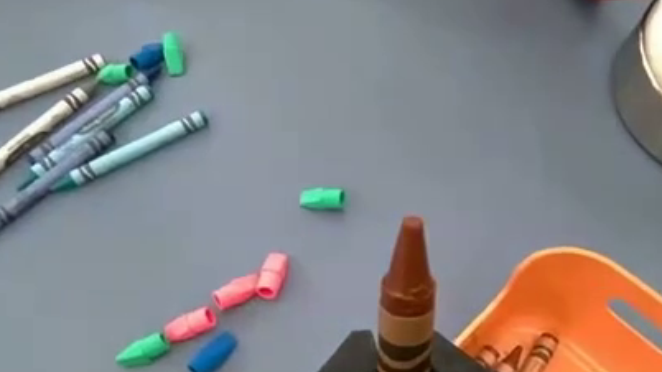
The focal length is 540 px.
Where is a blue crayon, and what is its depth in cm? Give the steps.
Position in the image: (183, 127)
Endpoints: (53, 189), (204, 116)
Apparent size = √((204 - 53)² + (189 - 116)²) = 168 px
Actual size ≈ 9.0 cm
Distance from the camera = focal length · actual size / apparent size = 540 · 9.0 / 168 = 28.9 cm
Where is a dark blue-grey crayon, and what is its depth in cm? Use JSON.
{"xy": [27, 198], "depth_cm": 28.3}
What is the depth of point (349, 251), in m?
0.272
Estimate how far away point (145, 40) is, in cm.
32.9
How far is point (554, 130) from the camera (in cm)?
29.7
